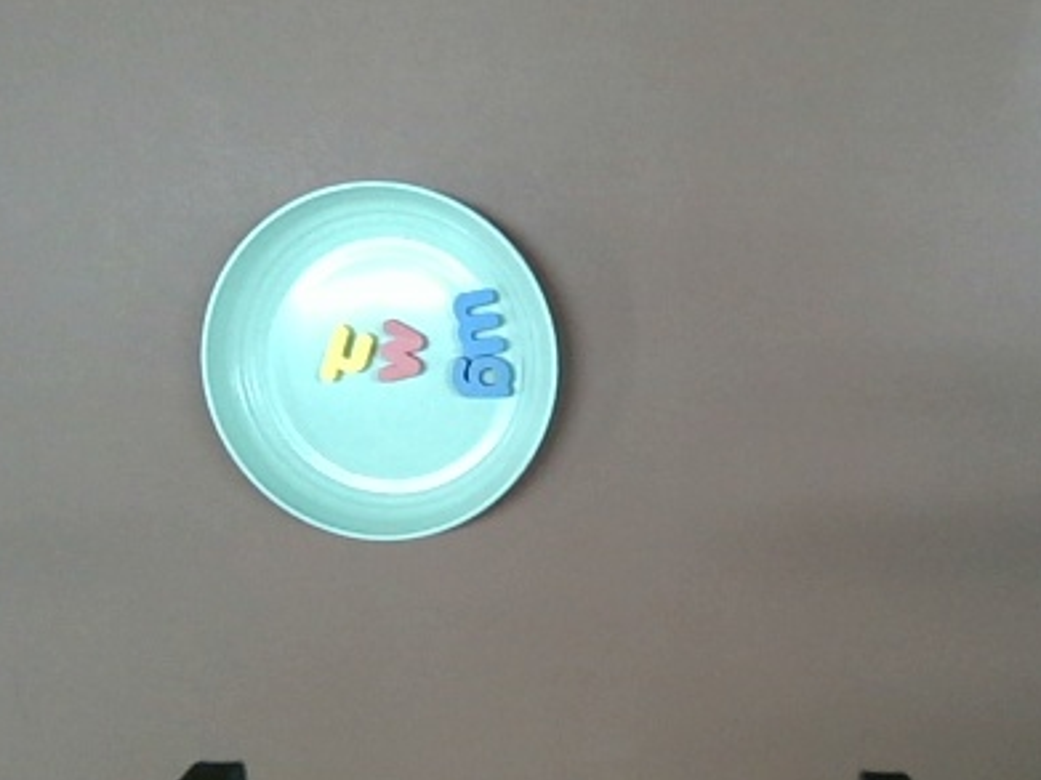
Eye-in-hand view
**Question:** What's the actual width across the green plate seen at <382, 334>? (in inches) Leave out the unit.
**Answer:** 7.8

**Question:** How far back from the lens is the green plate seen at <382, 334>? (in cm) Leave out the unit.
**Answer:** 59.0

